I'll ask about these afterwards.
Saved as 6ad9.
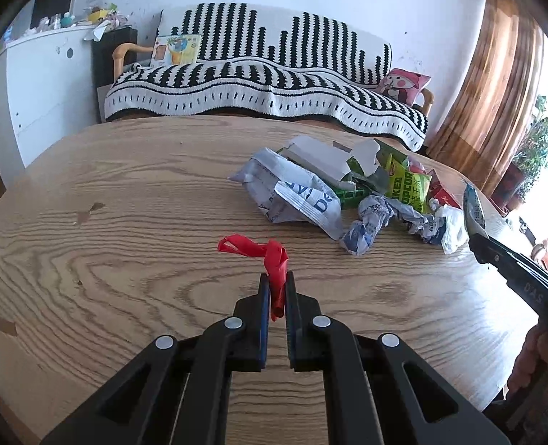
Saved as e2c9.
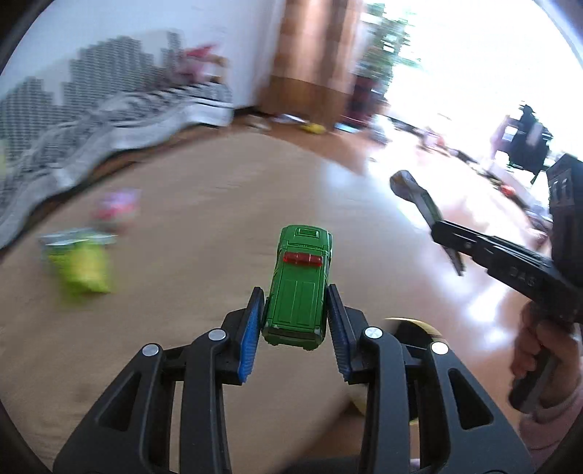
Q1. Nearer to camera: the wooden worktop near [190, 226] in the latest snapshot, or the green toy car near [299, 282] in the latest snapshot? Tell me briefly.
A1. The green toy car, it seems.

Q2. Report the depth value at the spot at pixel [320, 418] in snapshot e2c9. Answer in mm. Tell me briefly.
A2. 145 mm.

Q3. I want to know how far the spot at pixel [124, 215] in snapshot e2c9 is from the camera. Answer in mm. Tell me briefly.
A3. Its depth is about 268 mm.

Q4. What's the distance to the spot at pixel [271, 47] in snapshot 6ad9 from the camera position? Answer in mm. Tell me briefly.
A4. Depth: 1034 mm.

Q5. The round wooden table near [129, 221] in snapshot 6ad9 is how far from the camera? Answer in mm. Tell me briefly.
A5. Depth: 185 mm.

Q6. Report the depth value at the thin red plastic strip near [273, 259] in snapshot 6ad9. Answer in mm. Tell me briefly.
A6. That's 124 mm.

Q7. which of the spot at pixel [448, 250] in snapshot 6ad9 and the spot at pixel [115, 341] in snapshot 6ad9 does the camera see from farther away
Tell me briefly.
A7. My answer is the spot at pixel [448, 250] in snapshot 6ad9.

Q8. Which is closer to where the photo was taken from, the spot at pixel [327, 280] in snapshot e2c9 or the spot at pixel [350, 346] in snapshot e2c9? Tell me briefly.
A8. The spot at pixel [350, 346] in snapshot e2c9 is closest.

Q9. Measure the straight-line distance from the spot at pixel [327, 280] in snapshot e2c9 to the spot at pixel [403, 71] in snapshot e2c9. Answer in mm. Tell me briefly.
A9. My estimate is 3133 mm.

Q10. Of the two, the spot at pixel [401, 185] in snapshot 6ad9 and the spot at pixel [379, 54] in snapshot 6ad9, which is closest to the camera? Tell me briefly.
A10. the spot at pixel [401, 185] in snapshot 6ad9

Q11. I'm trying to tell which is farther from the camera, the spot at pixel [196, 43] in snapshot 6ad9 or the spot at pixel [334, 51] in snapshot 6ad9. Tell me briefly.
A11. Looks like the spot at pixel [334, 51] in snapshot 6ad9.

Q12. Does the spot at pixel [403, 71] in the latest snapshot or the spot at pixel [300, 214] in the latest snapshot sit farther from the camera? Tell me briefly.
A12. The spot at pixel [403, 71] in the latest snapshot is deeper.

